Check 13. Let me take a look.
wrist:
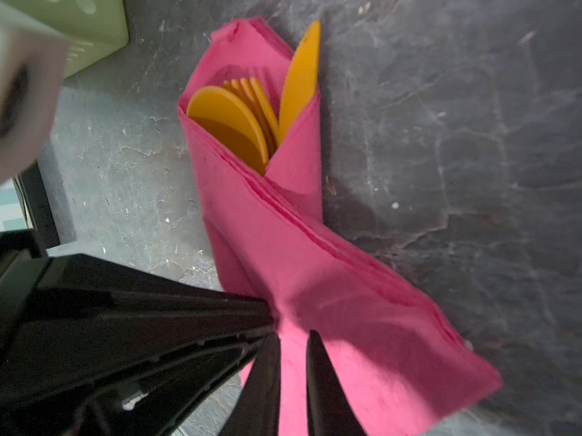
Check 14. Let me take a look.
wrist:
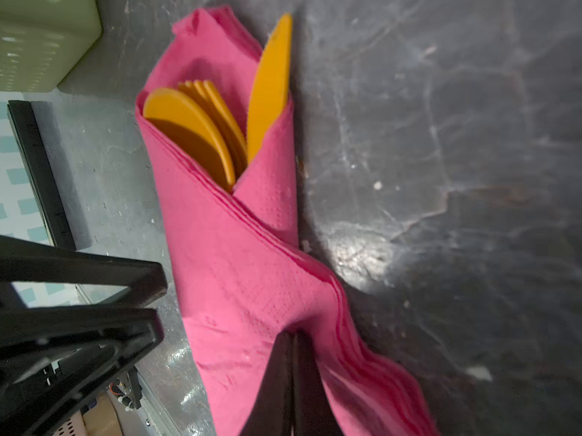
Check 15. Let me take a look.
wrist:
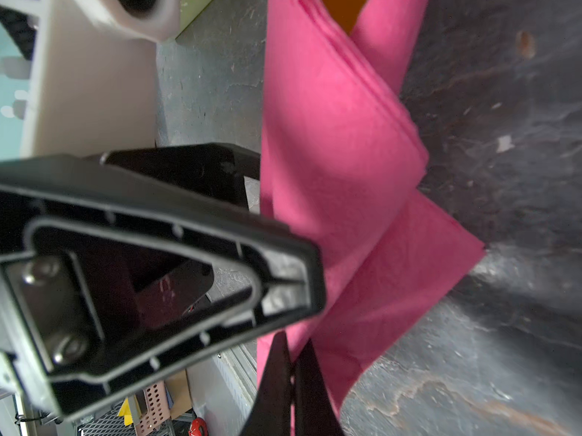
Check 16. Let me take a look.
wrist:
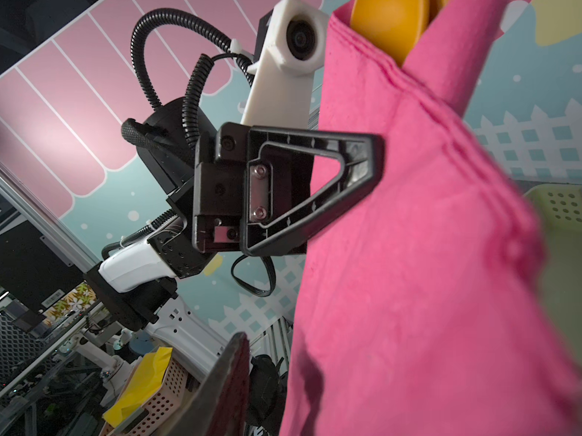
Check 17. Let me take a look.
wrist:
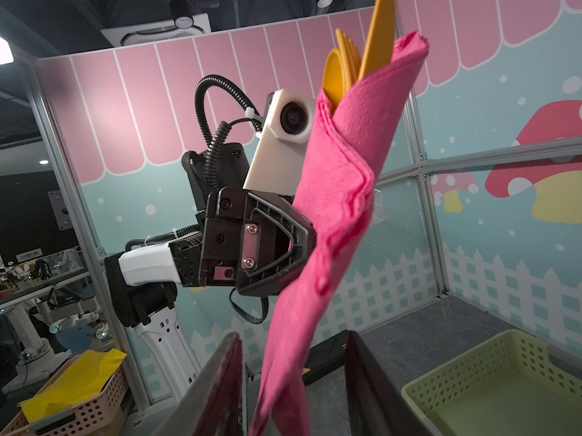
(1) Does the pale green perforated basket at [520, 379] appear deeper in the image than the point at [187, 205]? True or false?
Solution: False.
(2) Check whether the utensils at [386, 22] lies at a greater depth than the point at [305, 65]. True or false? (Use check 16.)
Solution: False.
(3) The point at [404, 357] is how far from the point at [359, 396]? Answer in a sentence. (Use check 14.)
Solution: They're about 2 centimetres apart.
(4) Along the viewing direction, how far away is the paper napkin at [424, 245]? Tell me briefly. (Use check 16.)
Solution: 5 centimetres, roughly.
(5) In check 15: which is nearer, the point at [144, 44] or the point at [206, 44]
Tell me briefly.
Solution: Looks like the point at [144, 44].
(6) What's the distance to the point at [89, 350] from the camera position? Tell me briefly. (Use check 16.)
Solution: Looks like 111 centimetres.
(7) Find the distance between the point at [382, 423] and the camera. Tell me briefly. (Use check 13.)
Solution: 10 centimetres.
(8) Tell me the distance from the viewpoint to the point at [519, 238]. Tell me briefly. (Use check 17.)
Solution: 62 centimetres, roughly.
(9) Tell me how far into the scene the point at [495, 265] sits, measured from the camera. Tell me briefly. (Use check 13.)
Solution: Estimated at 7 centimetres.
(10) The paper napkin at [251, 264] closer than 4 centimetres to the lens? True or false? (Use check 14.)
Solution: False.
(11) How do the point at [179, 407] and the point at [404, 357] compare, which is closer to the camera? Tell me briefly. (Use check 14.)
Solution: Should be the point at [404, 357].
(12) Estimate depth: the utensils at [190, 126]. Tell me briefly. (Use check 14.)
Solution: Roughly 8 centimetres from the viewpoint.
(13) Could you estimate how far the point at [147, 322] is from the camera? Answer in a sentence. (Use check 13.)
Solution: Its depth is about 8 centimetres.
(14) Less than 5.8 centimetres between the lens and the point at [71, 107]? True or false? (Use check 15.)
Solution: False.
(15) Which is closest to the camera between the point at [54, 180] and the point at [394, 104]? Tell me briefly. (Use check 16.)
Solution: The point at [394, 104], it seems.
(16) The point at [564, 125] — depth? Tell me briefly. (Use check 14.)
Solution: About 4 centimetres from the camera.
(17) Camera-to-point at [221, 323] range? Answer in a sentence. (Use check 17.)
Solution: It's 77 centimetres away.
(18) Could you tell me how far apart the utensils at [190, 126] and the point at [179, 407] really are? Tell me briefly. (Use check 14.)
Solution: Estimated: 27 centimetres.
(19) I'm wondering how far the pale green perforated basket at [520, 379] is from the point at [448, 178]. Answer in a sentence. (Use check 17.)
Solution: They're about 50 centimetres apart.
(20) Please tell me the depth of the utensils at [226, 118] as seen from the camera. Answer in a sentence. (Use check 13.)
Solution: It's 10 centimetres away.
